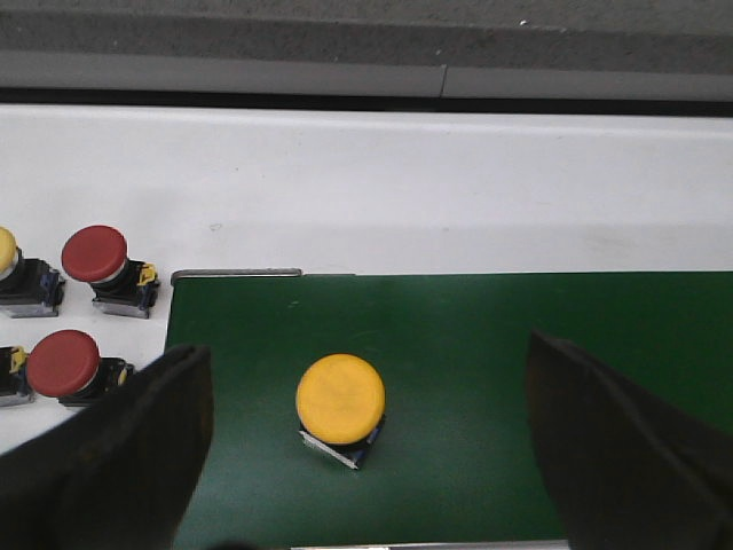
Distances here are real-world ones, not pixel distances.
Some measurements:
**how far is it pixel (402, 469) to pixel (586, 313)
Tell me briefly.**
My estimate is 143 millimetres.

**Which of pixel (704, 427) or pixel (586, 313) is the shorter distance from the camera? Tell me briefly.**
Closer: pixel (704, 427)

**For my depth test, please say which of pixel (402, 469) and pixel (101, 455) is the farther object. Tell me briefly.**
The more distant is pixel (402, 469).

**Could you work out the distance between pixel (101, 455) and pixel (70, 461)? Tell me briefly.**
Best guess: 4 millimetres.

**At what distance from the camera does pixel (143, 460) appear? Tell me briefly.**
Looks like 83 millimetres.

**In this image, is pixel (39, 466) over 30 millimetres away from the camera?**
yes

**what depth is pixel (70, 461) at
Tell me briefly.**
The camera is 68 millimetres from pixel (70, 461).

